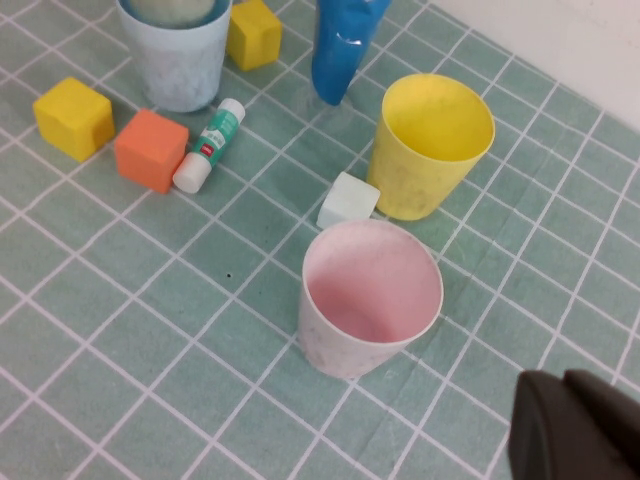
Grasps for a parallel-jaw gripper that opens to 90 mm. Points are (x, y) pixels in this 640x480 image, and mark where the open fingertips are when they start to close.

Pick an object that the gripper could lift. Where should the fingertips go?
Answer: [[295, 260], [426, 341]]

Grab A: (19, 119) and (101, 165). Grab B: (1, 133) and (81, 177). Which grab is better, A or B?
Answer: A

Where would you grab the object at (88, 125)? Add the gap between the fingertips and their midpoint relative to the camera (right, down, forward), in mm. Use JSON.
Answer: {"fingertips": [[32, 118], [106, 151]], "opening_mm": 59, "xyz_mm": [-175, -82, 439]}

